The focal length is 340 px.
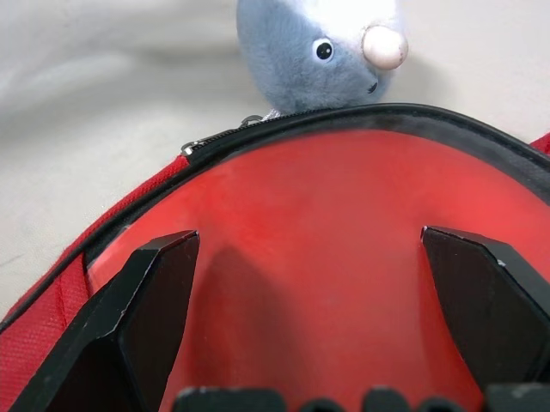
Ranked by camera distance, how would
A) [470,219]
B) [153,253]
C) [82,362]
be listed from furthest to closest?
[470,219] > [153,253] > [82,362]

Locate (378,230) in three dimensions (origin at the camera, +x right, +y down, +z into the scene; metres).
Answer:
(0.035, 0.008, 0.109)

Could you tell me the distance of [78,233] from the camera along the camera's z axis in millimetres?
138

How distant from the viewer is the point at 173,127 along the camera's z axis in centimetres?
16.4

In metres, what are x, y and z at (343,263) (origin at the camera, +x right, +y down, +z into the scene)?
(0.022, 0.018, 0.104)

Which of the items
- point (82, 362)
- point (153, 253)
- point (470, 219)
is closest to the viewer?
point (82, 362)

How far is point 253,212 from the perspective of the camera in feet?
0.380

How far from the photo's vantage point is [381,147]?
12.6 centimetres

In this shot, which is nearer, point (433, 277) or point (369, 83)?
point (433, 277)

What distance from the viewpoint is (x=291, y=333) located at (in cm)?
9.5

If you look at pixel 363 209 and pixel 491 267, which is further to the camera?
pixel 363 209

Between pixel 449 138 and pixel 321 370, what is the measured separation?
0.100 m

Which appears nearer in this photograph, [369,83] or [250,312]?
[250,312]

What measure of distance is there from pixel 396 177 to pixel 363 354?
2.40 inches

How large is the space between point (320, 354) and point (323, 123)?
0.273 ft

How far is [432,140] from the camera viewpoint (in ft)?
0.432

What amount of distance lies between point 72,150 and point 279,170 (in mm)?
106

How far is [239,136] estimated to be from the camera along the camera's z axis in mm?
129

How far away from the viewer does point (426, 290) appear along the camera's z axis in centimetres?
9.8

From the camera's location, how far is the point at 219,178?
0.402 feet

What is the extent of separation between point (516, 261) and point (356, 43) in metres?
0.102

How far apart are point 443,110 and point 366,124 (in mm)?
32

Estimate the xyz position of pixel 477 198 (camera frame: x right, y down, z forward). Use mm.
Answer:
(71, -3, 115)
